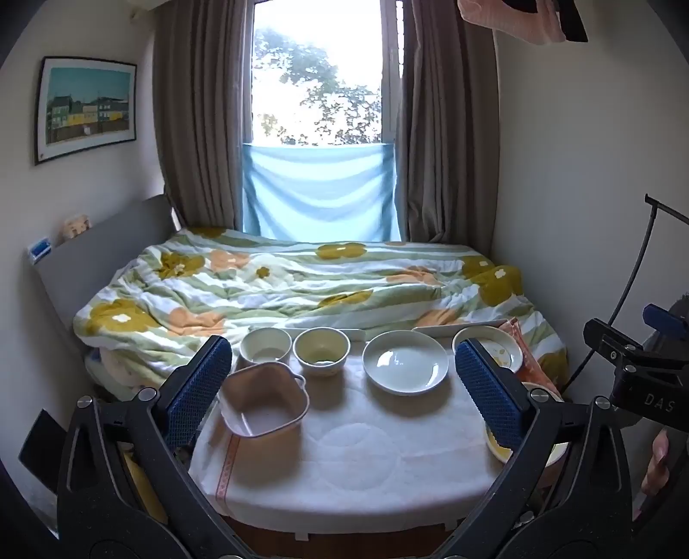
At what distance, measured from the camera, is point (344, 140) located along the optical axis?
1622 mm

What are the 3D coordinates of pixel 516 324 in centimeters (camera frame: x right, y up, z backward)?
(42.1, -14.8, -54.2)

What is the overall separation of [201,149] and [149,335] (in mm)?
1255

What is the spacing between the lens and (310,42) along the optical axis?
136.2 centimetres

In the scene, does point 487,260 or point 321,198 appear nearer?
point 487,260

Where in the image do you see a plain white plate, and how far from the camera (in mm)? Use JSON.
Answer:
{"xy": [405, 367], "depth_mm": 532}

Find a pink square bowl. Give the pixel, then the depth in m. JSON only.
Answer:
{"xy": [264, 400], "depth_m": 0.449}

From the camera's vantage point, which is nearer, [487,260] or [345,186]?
[487,260]

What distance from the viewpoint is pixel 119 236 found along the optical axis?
0.946m

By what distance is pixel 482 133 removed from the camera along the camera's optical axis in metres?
1.327

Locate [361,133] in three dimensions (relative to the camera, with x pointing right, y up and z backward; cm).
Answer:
(11.1, 87.4, -161.0)

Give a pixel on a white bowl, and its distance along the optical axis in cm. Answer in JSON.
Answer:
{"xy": [266, 345], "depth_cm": 56.5}

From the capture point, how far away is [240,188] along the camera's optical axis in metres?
1.570

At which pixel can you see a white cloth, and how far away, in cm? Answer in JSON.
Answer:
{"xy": [344, 456], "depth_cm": 34.8}

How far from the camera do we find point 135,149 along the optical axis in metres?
1.199

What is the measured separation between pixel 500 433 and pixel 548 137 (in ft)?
4.633

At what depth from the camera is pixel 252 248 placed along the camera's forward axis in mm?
1497

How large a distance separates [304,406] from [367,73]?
74.53 inches

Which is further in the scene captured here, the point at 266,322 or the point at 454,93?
the point at 454,93

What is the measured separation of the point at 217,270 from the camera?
119.1cm

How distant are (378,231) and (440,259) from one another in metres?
0.527

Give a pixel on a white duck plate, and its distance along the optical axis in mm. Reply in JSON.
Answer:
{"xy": [495, 346], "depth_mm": 553}

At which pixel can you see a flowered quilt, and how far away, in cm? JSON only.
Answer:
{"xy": [301, 283], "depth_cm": 116.6}
